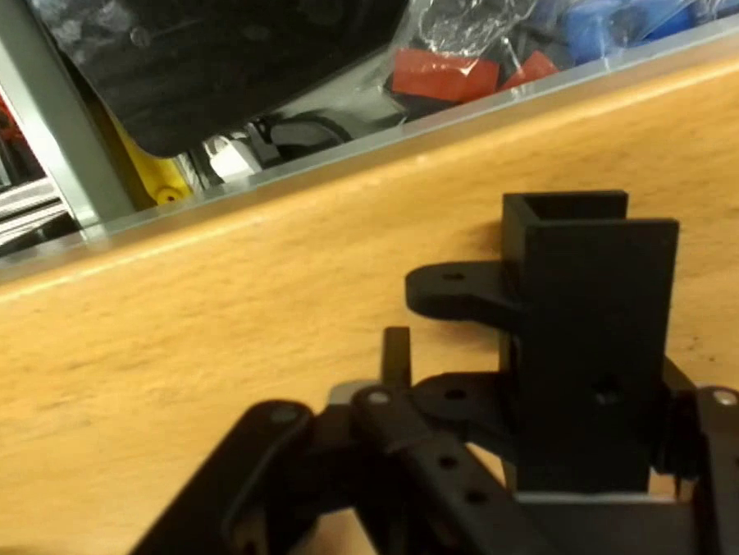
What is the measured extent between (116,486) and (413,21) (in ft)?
0.739

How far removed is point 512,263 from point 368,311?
0.060 meters

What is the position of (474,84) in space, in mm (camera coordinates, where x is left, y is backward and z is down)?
(-46, -263, -85)

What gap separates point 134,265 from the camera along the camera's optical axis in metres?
0.192

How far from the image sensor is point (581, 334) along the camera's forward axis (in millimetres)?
126

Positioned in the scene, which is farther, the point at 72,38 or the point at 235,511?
the point at 72,38

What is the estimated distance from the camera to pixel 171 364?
0.673 feet

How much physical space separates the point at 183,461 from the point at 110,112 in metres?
0.195

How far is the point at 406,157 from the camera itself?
0.171 meters

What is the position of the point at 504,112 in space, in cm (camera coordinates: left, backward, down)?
(-4.2, -18.2, -5.0)

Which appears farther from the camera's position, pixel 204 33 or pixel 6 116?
pixel 6 116

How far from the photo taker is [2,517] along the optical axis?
24.7 centimetres

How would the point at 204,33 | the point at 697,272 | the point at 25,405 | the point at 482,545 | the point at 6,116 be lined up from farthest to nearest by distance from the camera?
1. the point at 6,116
2. the point at 204,33
3. the point at 25,405
4. the point at 697,272
5. the point at 482,545

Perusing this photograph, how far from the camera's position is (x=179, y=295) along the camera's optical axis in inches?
7.64

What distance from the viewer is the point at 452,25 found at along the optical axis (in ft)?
0.852

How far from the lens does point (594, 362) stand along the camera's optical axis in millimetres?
127

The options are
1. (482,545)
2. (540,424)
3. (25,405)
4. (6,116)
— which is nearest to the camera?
(482,545)

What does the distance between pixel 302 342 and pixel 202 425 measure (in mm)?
52

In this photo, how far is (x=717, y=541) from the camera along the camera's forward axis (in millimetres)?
74

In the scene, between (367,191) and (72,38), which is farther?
(72,38)

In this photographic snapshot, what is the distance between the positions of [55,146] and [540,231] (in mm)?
249

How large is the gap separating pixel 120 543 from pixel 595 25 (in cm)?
28.6

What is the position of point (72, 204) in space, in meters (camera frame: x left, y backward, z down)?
(0.140, -0.294, -0.034)
